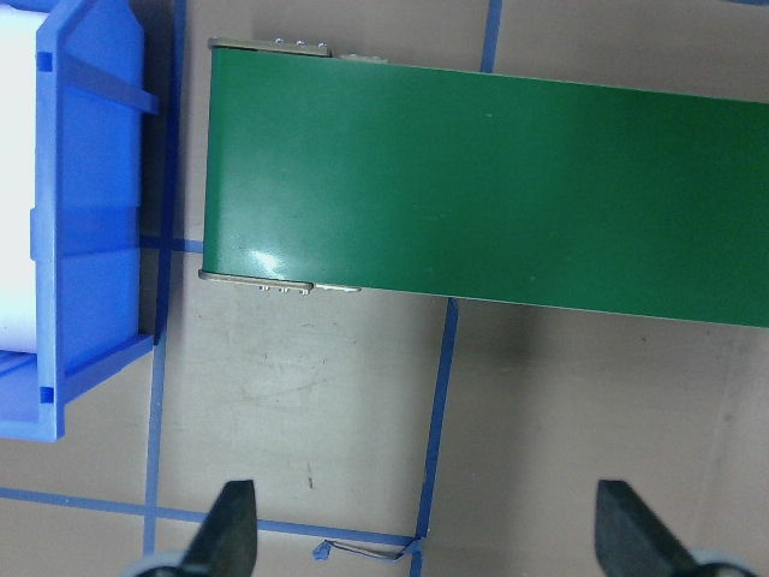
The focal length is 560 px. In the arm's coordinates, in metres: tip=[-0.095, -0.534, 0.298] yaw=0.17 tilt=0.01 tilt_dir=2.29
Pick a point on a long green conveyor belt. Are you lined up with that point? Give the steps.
Long green conveyor belt: pixel (471, 185)
Where the gripper would land: (407, 321)
Error right in the image ~ 0.044 m
Error up in the image ~ 0.104 m
Image right, in the arm's axes = (cos(yaw), sin(yaw)) = (cos(0.17), sin(0.17)) = (0.986, 0.169)
Image up, in the arm's axes = (-sin(yaw), cos(yaw)) = (-0.169, 0.986)
Move = error right * image right + error up * image up = 0.044 * (0.986, 0.169) + 0.104 * (-0.169, 0.986) = (0.026, 0.110) m
Goal = tip + move = (-0.095, -0.534) + (0.026, 0.110) = (-0.069, -0.424) m
Distance to move = sqrt(0.026**2 + 0.110**2) = 0.113 m
Lined up (within 0.02 m)? 0.113 >= 0.02, so no
